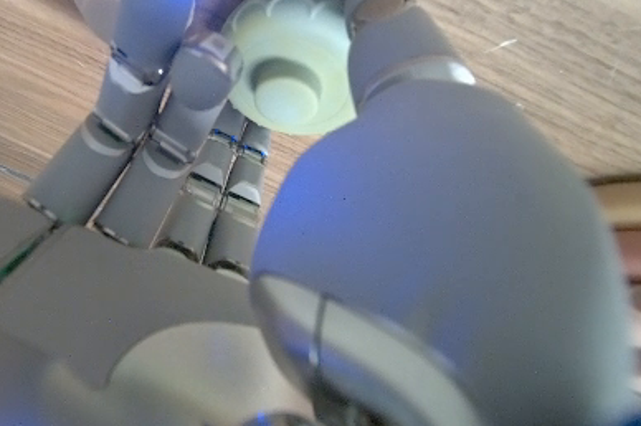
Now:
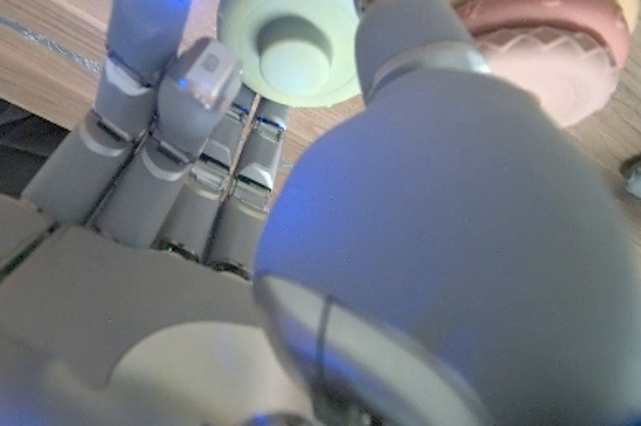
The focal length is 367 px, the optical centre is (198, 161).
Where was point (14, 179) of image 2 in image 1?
hidden
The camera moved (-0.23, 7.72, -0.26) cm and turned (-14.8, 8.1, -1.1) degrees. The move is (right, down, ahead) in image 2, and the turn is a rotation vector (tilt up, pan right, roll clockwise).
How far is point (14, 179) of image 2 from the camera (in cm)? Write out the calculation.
Match in image 1: hidden, so can't triangulate
Estimated depth ~ 61.1 cm
